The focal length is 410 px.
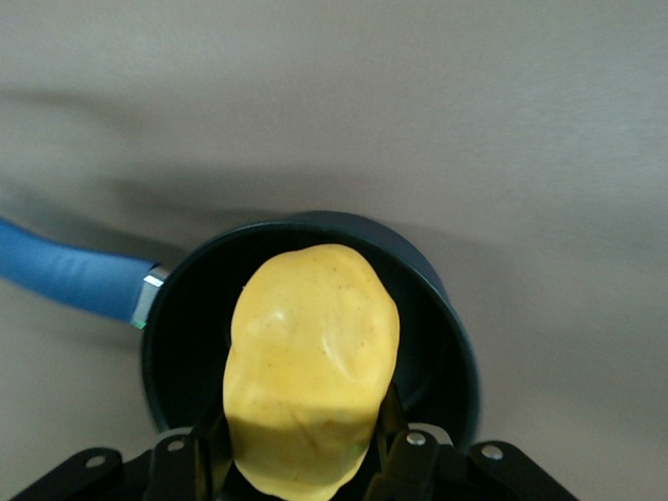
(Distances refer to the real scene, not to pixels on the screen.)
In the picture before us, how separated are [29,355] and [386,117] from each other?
0.34 m

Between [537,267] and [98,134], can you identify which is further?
[98,134]

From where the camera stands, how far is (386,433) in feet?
0.40

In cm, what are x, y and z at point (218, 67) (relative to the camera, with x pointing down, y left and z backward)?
(-11.4, 7.2, -25.8)

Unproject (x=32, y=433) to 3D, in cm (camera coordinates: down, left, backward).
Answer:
(16.2, 26.7, -36.0)

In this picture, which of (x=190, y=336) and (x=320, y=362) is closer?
(x=320, y=362)

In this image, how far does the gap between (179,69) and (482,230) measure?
215 millimetres

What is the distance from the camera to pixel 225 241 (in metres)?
0.20

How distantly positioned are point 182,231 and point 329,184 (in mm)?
109

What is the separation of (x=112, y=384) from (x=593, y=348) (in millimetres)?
351

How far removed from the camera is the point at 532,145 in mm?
234

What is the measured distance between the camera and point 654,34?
8.39 inches

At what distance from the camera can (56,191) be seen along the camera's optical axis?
0.975 ft

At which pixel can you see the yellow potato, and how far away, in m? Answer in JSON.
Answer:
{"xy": [310, 369], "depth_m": 0.120}

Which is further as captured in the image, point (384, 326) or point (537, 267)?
point (537, 267)

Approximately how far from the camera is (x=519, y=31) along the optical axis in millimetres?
224

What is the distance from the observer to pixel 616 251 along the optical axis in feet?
0.78

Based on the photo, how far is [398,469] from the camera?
0.327 feet
